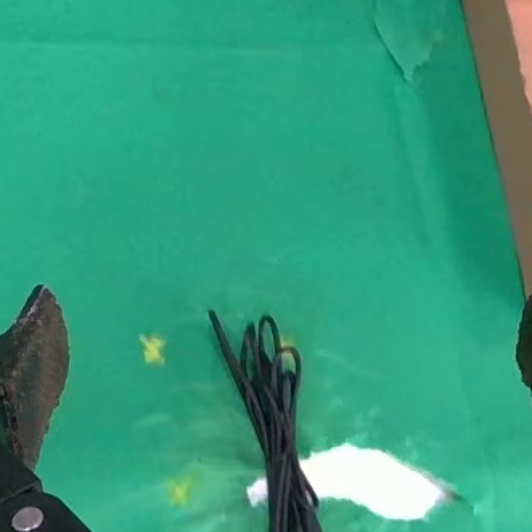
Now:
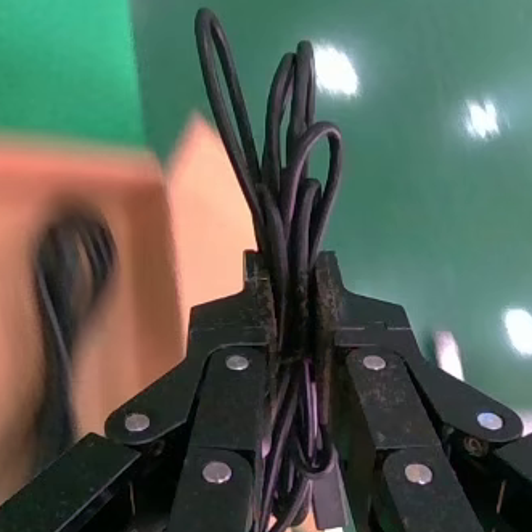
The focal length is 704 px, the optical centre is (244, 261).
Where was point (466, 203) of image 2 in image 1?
out of view
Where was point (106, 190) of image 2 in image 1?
out of view
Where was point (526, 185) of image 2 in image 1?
out of view
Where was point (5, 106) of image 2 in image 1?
out of view
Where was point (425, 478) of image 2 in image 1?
on the gripper
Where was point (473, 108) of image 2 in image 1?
out of view
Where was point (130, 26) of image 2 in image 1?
out of view
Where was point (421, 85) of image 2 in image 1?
out of view
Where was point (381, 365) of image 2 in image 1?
on the gripper
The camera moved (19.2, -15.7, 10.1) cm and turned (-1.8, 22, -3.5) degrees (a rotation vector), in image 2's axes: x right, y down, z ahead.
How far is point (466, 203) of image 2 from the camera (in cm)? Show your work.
Match in image 1: out of view, so can't triangulate
Depth by eye ≈ 76.7 cm
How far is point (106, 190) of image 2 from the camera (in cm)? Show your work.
Match in image 1: out of view, so can't triangulate
Depth by eye ≈ 46.4 cm
